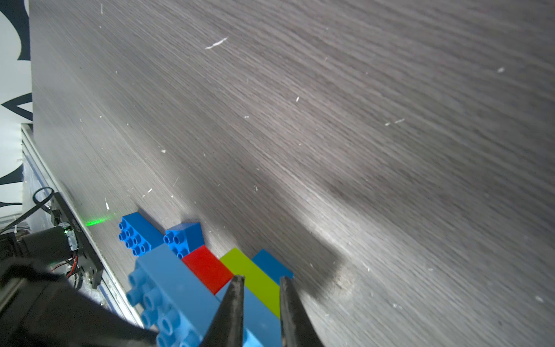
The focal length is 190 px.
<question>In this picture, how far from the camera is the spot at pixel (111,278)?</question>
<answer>33.4 centimetres</answer>
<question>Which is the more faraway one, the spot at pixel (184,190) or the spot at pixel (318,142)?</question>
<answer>the spot at pixel (184,190)</answer>
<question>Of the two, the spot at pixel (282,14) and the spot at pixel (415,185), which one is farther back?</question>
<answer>the spot at pixel (282,14)</answer>
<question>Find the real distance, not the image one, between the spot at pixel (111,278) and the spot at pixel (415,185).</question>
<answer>45.0 centimetres</answer>
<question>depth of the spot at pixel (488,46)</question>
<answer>8.7 centimetres</answer>
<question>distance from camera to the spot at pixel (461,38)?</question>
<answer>9.0 centimetres</answer>
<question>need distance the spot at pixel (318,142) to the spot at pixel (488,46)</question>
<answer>8.5 centimetres</answer>
